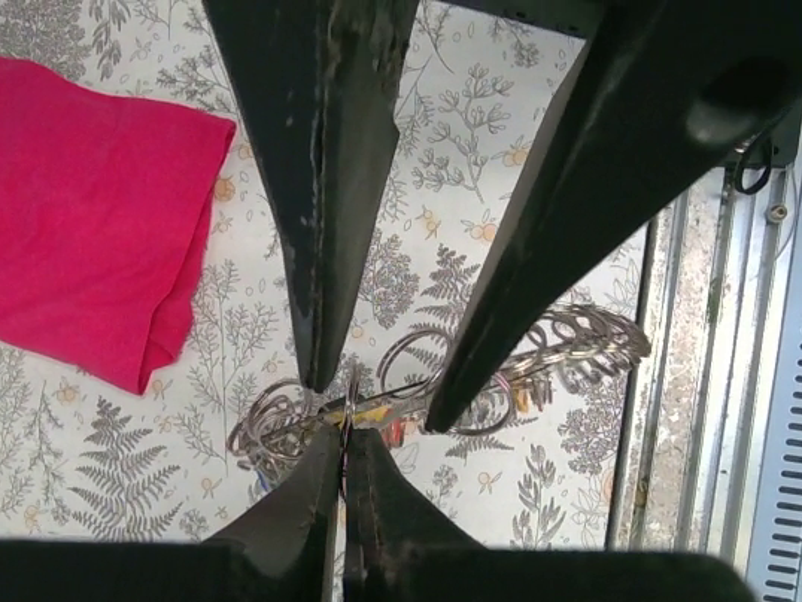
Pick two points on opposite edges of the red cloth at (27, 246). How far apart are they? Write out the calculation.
True size ≈ 21.5 cm
Endpoints: (1, 338), (74, 85)
Size in pixels = √((74 - 1)² + (338 - 85)²) = 263 px
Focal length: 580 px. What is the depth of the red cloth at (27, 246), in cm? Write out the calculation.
Distance = focal length · true size / size in pixels = 580 · 21.5 / 263 = 47.4 cm
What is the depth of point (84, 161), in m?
0.452
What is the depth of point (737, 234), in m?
0.396
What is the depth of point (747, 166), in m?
0.391
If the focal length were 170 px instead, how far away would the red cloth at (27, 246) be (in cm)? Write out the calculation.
Distance = focal length · true size / size in pixels = 170 · 21.5 / 263 = 13.9 cm
